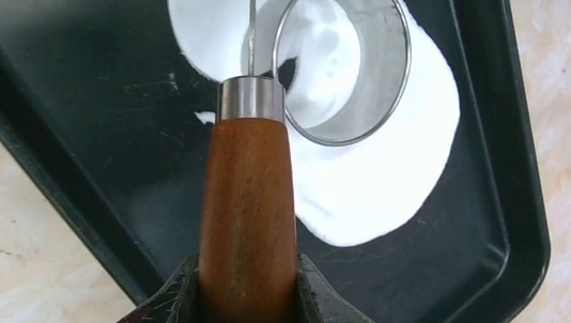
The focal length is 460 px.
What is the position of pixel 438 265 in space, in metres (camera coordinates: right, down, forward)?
(0.105, 0.072, 0.317)

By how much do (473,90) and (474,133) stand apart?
0.028 m

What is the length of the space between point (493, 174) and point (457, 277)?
0.252 feet

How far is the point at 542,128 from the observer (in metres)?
0.333

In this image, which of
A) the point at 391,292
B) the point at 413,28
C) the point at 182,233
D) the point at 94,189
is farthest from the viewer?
the point at 391,292

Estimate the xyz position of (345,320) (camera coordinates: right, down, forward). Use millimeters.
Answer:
(12, 31, 89)

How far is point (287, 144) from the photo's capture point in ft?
0.394

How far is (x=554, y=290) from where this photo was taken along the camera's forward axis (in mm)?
396

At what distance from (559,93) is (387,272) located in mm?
175

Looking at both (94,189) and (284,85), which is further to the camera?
(284,85)

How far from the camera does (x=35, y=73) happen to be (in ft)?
0.584

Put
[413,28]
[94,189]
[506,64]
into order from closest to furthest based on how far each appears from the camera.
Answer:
[94,189]
[413,28]
[506,64]

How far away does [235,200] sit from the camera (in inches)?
4.31

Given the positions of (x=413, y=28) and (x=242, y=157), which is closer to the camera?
(x=242, y=157)

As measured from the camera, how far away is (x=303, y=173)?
0.789 ft

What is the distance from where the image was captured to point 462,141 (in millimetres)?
296

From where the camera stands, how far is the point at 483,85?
286mm

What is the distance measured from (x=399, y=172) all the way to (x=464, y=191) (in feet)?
0.235

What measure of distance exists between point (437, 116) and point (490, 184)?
0.086 m

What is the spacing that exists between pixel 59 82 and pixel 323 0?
0.412 feet

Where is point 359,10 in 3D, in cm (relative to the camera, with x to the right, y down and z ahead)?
(3.6, -7.4, 23.6)

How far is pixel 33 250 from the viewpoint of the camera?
193 mm

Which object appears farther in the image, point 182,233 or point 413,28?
point 413,28
